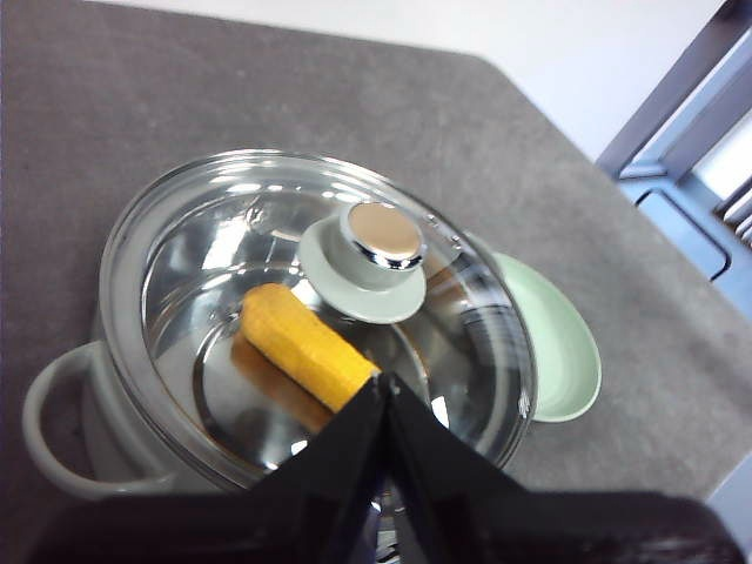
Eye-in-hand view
| the lid @ 215,229 forward distance from tips along the gripper's axis | 20.7 cm |
| forward gap from the jaw tips along the gripper's axis to the corn @ 277,323 | 17.6 cm |
| the corn @ 277,323 left or right of hand | Left |
| required lateral move for the lid @ 215,229 | Left |
